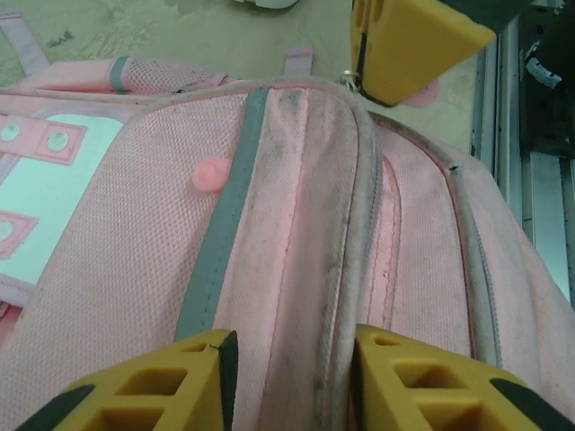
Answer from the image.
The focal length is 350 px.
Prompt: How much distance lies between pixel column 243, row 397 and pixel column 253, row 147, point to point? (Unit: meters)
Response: 0.085 m.

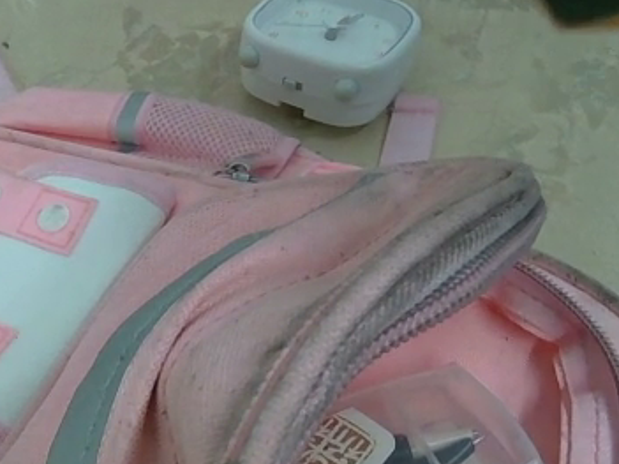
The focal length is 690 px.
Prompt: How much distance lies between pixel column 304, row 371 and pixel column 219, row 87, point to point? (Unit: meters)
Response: 0.365 m.

